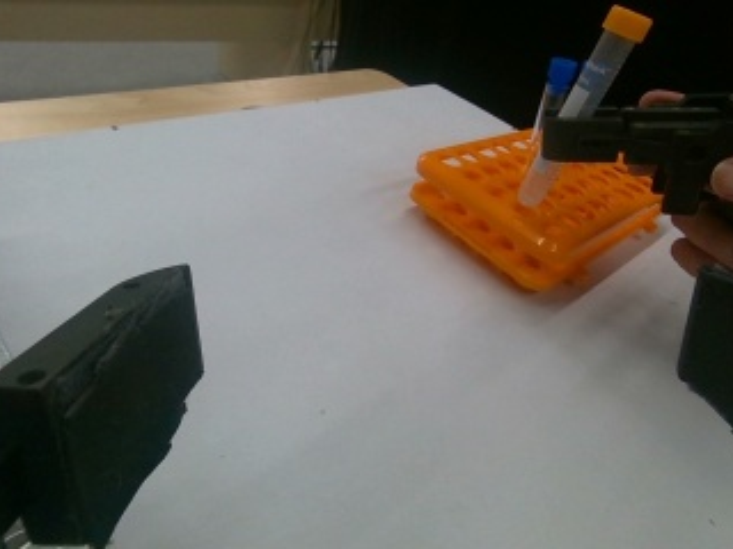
Prompt: which one is more distant pixel (92,369) or the orange rack at (541,216)
A: the orange rack at (541,216)
B: pixel (92,369)
Response: A

Prompt: Please report the distance between the lens and pixel (569,40).
A: 1.072 metres
B: 0.495 metres
Response: A

Prompt: Estimate the camera's range to pixel (317,467).
A: 0.149 metres
B: 0.210 metres
Response: B

Prompt: If I'm looking through this camera, how far away is pixel (456,40)?
A: 2.663 metres
B: 5.470 metres
C: 1.297 metres
D: 11.235 metres
Response: C

Prompt: Is pixel (649,435) set back farther from the camera than pixel (557,40)?
A: No
B: Yes
Response: A

